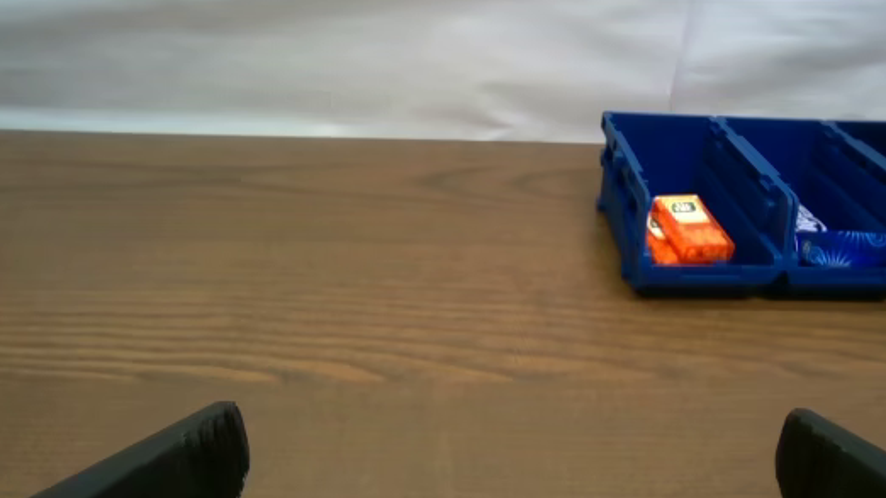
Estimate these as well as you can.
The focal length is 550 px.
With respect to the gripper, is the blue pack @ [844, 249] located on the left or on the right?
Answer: right
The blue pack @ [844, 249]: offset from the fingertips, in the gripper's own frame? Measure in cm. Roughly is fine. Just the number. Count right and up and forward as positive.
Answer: (+22, -10, +27)
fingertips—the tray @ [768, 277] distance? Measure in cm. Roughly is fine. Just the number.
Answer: 33
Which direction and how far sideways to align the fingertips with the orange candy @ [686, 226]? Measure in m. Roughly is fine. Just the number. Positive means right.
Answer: +0.11
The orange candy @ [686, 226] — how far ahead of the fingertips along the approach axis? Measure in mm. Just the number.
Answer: 285
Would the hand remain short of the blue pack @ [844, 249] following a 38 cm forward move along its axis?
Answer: No.
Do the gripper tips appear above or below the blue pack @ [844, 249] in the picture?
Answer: Below.
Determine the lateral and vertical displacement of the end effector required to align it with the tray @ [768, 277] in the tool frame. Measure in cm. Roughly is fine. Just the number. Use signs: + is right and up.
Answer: (+16, -11)
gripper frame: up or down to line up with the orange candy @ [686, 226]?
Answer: down
